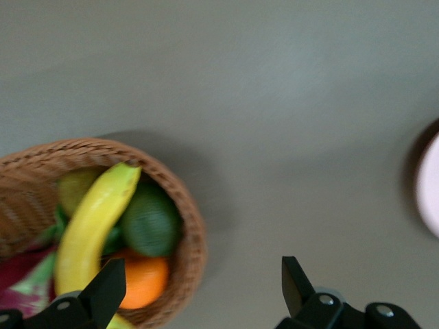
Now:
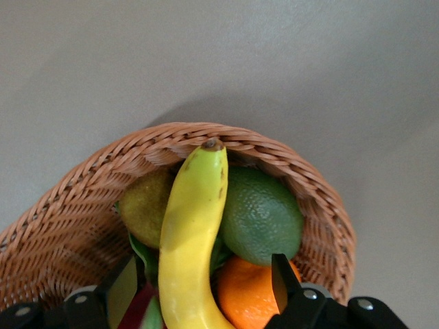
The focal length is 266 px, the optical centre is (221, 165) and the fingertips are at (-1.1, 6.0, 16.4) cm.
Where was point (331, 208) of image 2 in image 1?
[195, 230]
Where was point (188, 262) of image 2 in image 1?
[87, 230]
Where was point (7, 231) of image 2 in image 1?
out of view
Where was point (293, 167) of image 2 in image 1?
[179, 195]
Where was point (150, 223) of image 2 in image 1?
[75, 199]
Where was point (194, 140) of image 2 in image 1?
[124, 157]
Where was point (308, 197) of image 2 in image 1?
[185, 218]
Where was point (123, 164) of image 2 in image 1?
[72, 154]
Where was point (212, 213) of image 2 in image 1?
[114, 204]
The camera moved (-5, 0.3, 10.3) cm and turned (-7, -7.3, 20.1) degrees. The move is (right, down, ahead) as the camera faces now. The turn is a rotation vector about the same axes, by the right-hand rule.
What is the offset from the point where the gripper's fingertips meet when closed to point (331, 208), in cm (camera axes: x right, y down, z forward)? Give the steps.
Match in image 1: (195, 230)
Lens distortion: small
Corrected for the turn = (195, 230) rotated by (7, 7.3, -20.1) degrees = (246, 196)
Parallax in x = 246 − 331 = -85 px
Pixels from centre = 246 − 221 = 25 px
Depth = (focal length × move right − pixels from centre × move ahead) / parallax = (266 × (-5) − 25 × 10.3) / (-85) = (-1330 − 257.5) / (-85) = -1587.5 / (-85) = 18.7 cm
Right of the camera = (x − centre x) × depth / focal length = (331 − 221) × 18.7 / 266 = 7.7 cm
Down from the camera = (y − centre y) × depth / focal length = (208 − 165) × 18.7 / 266 = 3.0 cm
Offset = (right, down, depth) − fingertips = (7.7, 3.0, 18.7) − (-1.1, 6.0, 16.4) = (8.8, -3.0, 2.3) cm
Between the fingers? no
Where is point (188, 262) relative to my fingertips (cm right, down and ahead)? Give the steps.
Match in image 1: (87, 230)
Lens distortion: small
Corrected for the turn = (87, 230) rotated by (7, 7.3, -20.1) degrees = (152, 228)
Parallax in x = 152 − 188 = -36 px
Pixels from centre = 152 − 221 = -69 px
Depth = (focal length × move right − pixels from centre × move ahead) / parallax = (266 × (-5) − (-69) × 10.3) / (-36) = (-1330 − (-710.7)) / (-36) = -619.3 / (-36) = 17.2 cm
Right of the camera = (x − centre x) × depth / focal length = (188 − 221) × 17.2 / 266 = -2.1 cm
Down from the camera = (y − centre y) × depth / focal length = (262 − 165) × 17.2 / 266 = 6.3 cm
Offset = (right, down, depth) − fingertips = (-2.1, 6.3, 17.2) − (-1.1, 6.0, 16.4) = (-1.0, 0.3, 0.8) cm
Between the fingers? maybe
